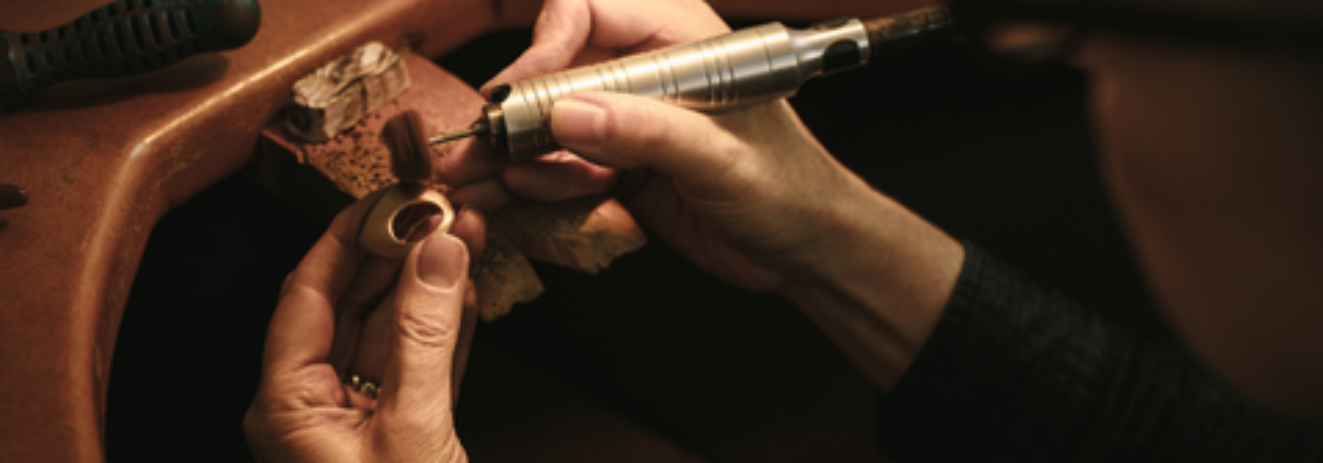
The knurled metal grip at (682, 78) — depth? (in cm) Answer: 24.5cm.
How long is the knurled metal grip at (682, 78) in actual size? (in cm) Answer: 12.1cm.
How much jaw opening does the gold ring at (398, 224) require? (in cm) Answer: 2.1cm.
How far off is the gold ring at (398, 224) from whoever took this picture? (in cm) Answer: 26.8cm.
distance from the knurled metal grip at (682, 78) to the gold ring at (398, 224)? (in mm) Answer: 110mm.
